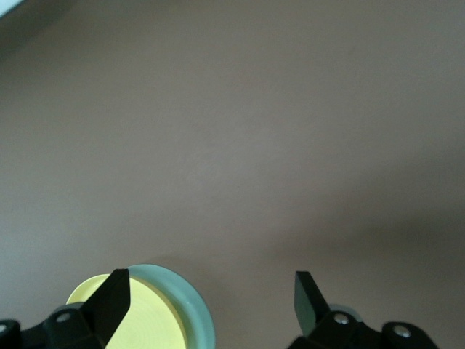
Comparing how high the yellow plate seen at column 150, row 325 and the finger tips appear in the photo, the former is lower.
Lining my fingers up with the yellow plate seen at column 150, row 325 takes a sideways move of 0.084 m left.
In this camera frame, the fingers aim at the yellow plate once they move down.
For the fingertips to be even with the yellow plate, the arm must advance 0.145 m.
